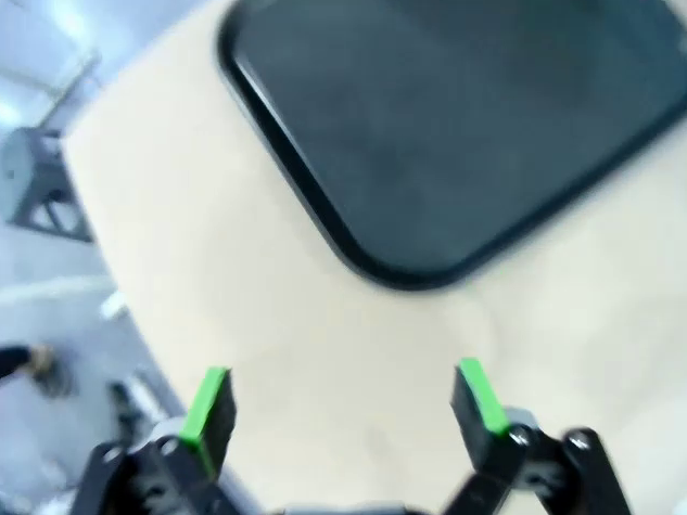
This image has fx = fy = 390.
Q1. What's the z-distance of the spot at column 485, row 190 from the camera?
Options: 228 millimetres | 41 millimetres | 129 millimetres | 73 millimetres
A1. 228 millimetres

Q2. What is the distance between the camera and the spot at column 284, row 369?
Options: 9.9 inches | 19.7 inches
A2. 9.9 inches

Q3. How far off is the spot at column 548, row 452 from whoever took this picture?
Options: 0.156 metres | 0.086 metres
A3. 0.086 metres

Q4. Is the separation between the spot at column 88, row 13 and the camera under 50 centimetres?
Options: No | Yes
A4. No

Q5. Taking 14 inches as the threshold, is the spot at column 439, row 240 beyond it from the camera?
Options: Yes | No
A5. No

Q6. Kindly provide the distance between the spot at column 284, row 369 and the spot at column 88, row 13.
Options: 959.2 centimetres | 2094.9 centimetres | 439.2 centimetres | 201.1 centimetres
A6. 201.1 centimetres

